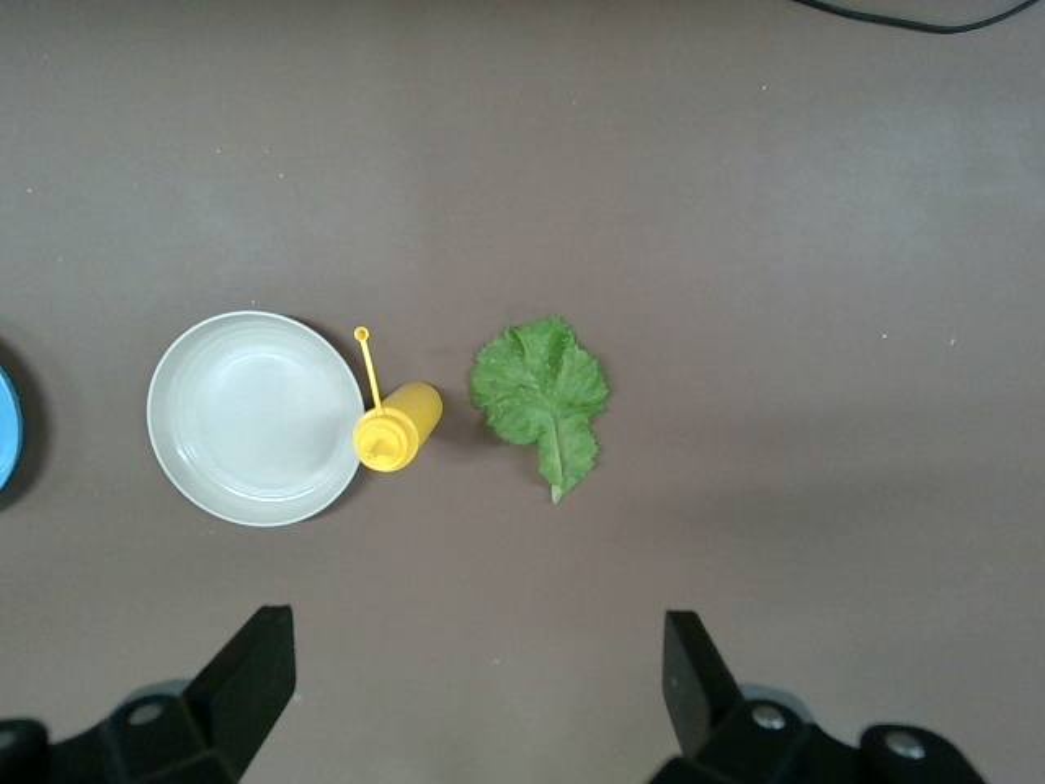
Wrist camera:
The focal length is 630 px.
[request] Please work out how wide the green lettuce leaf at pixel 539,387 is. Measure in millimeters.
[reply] 139
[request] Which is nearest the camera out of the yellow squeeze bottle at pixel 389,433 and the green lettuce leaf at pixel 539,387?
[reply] yellow squeeze bottle
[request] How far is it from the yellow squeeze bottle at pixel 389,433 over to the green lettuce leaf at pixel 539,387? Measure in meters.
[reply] 0.172
